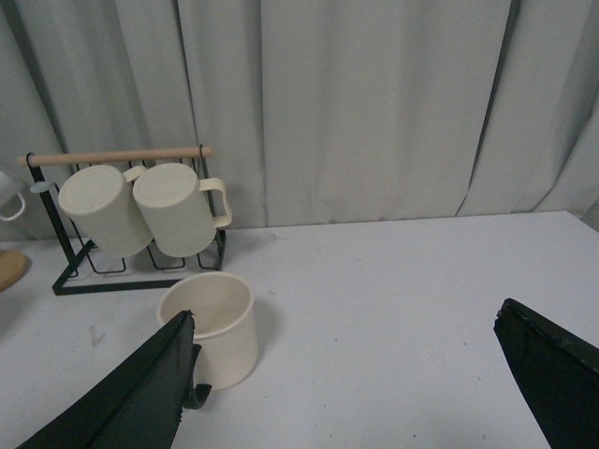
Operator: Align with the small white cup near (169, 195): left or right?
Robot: For the small white cup near (169, 195), it's left.
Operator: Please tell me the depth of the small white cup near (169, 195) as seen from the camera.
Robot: Roughly 42.1 cm.
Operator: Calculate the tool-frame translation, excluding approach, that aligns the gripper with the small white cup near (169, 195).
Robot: It's 15.6 cm left and 10.9 cm down.
